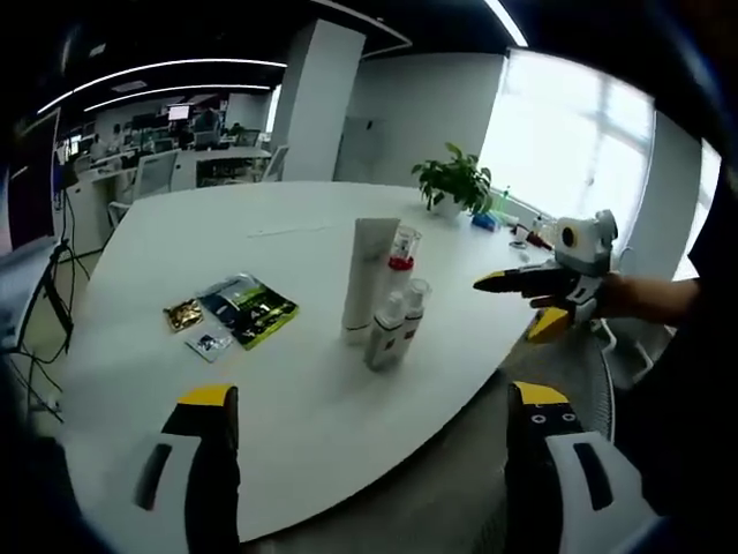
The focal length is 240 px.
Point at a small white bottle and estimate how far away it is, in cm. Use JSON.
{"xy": [381, 352], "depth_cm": 29.2}
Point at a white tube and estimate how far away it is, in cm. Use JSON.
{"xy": [373, 236], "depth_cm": 26.2}
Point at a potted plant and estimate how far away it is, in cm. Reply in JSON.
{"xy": [454, 185], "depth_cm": 96.4}
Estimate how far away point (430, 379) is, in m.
0.317
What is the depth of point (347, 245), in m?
0.622
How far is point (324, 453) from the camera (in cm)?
20.2
